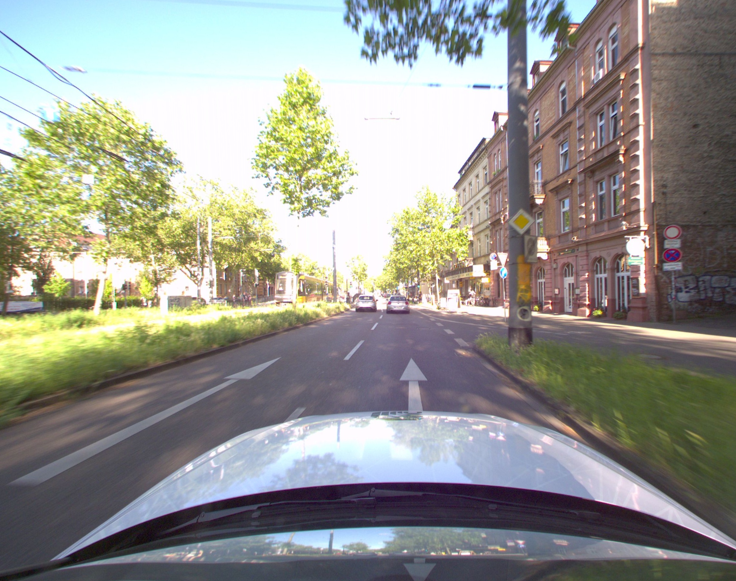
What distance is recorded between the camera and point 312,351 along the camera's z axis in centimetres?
842

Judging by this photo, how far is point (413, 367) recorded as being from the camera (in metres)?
6.50

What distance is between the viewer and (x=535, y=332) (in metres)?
11.6

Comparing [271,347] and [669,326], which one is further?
[669,326]

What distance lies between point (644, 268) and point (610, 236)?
8.09 ft

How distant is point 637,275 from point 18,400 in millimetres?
19224

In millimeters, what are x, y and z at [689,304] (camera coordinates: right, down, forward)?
(14165, 598, 12639)

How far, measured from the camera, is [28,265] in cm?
2530

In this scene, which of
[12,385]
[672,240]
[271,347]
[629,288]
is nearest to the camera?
[12,385]

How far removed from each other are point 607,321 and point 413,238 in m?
24.0

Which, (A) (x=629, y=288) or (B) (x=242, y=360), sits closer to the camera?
(B) (x=242, y=360)

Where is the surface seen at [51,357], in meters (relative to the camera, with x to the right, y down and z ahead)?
(-5.15, 1.08, 5.53)

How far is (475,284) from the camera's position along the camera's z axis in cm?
3565

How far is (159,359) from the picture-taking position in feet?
21.1

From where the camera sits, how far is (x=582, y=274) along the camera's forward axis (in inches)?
674

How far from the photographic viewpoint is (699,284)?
1265cm

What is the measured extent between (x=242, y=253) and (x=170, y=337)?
170 feet

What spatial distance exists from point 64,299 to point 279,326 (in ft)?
139

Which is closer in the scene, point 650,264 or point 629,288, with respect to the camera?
point 650,264

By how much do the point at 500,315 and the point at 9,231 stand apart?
31965 mm

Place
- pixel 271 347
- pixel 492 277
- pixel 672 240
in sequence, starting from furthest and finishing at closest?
pixel 492 277 → pixel 672 240 → pixel 271 347

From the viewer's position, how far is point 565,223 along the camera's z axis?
1958 centimetres

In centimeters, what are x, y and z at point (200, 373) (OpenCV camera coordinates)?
(-317, 157, 623)
